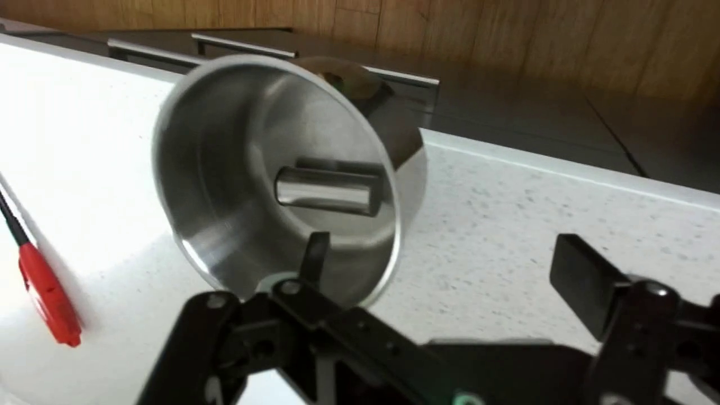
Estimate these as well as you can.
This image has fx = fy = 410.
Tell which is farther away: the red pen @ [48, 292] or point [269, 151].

red pen @ [48, 292]

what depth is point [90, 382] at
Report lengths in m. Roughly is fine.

0.63

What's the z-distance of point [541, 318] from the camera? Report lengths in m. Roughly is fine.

0.32

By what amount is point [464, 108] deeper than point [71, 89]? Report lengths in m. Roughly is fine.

0.11

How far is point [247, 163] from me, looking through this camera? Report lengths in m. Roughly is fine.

0.35

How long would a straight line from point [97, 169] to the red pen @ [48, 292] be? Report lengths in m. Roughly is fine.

0.20

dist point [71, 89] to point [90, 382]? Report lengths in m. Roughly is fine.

0.46

